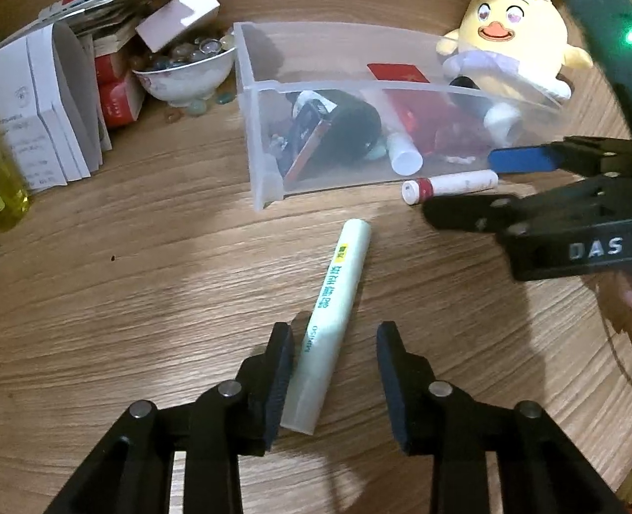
point (239, 164) z distance from camera (cm): 20
closest to lens, point (347, 44) or point (347, 410): point (347, 410)
distance from camera to point (78, 189) (cm): 19
point (185, 162) depth (from camera) (cm): 20
lens-to-point (292, 19) distance (cm): 27
point (500, 362) depth estimate (cm): 13
